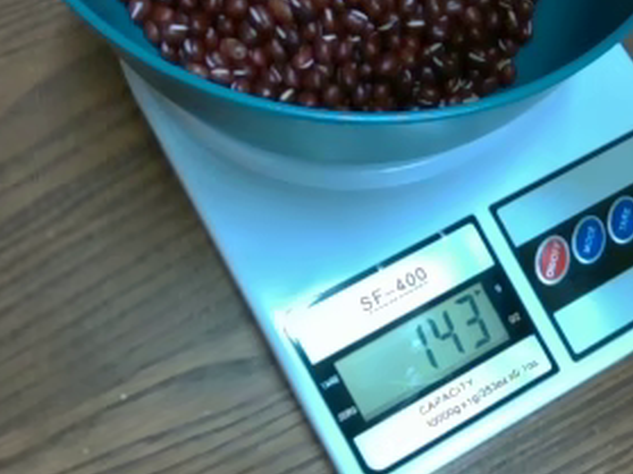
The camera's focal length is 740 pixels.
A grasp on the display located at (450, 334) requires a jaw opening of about 0.8 in.
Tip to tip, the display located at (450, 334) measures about 2.0 in.
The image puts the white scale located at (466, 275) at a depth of 9.0 in.
